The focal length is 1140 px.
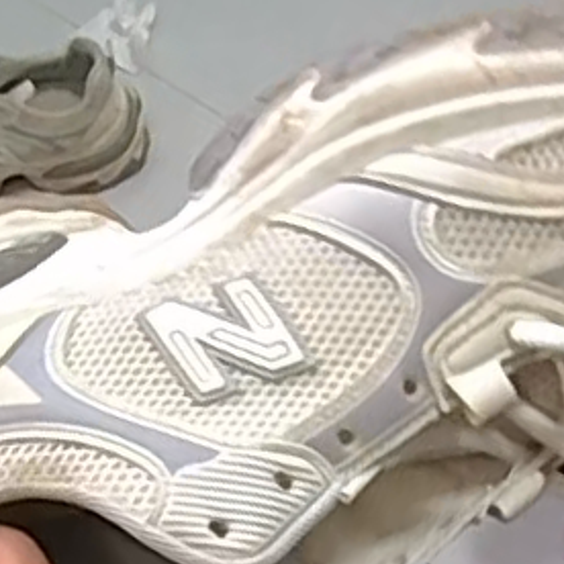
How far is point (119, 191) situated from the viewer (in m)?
1.051

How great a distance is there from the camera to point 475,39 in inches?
12.00

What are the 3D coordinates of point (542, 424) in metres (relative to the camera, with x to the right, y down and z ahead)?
(0.070, 0.038, 0.309)

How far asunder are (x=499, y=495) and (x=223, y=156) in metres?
0.118

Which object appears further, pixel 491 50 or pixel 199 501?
pixel 491 50

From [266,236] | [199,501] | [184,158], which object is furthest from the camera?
[184,158]

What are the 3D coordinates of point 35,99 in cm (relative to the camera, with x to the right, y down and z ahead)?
(-21.4, -15.8, 99.3)

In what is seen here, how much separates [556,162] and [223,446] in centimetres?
11.0

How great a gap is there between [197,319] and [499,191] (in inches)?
3.22

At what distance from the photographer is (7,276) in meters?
0.315

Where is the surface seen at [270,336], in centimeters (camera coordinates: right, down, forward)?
(-0.3, 1.3, 28.2)

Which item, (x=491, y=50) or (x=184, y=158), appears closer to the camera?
(x=491, y=50)

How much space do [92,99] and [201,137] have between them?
0.126 meters

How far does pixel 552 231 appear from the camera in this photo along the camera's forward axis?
0.945 ft

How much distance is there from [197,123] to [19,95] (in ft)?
0.552

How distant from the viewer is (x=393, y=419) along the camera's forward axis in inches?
11.08

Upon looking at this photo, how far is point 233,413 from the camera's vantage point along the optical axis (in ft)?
0.909

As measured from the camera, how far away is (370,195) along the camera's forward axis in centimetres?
29.3

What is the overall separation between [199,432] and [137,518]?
0.084 feet

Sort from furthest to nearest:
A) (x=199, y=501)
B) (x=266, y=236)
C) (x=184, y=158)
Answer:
1. (x=184, y=158)
2. (x=266, y=236)
3. (x=199, y=501)

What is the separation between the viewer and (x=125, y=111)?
40.19 inches

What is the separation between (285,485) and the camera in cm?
27.2

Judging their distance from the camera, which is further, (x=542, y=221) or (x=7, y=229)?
(x=7, y=229)
